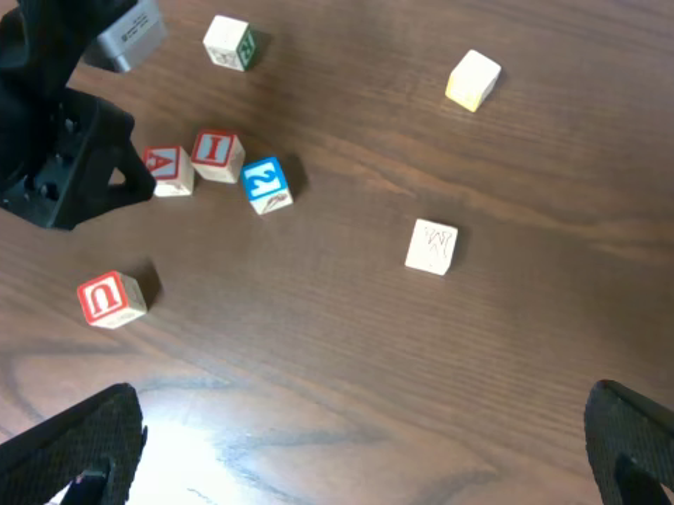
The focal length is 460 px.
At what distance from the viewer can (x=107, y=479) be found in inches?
3.54

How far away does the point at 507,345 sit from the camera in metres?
0.33

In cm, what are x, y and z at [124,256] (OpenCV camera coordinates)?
(-16.8, 0.3, 36.9)

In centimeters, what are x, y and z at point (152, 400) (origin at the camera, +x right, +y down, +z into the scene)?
(-13.4, 10.8, 33.7)

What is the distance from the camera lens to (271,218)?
0.37 metres

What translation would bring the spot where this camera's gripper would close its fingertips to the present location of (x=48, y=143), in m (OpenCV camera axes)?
(-0.139, -0.085, 0.123)

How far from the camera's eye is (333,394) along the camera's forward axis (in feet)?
1.08

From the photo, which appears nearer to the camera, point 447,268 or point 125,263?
point 447,268

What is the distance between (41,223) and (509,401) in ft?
0.99

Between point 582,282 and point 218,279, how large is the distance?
0.912 feet

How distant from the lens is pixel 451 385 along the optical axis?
32.4cm

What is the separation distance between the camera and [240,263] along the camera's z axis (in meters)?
0.36

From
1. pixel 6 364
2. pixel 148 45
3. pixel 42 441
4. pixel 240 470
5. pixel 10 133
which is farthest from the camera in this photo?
pixel 6 364

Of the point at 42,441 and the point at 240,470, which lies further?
the point at 240,470

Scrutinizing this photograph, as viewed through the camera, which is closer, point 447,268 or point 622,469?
point 622,469

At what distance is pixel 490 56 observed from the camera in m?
0.39

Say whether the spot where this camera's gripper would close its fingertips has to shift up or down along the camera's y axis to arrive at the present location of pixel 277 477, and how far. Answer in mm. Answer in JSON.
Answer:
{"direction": "down", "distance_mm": 121}

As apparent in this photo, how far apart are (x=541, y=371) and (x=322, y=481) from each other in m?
0.17

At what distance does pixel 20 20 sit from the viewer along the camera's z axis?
0.650ft

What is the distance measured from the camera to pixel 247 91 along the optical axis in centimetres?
40.1

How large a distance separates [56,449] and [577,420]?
0.33m

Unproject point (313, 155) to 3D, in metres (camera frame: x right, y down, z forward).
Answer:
(-0.019, -0.081, 0.380)

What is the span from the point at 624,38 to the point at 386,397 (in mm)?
373

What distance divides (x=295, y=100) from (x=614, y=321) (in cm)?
31.0

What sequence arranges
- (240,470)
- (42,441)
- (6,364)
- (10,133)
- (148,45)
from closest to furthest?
(42,441), (10,133), (148,45), (240,470), (6,364)

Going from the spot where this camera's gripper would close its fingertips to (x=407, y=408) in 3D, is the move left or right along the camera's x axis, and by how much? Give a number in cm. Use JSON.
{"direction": "right", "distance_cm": 4.7}

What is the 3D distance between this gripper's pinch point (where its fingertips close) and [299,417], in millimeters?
247
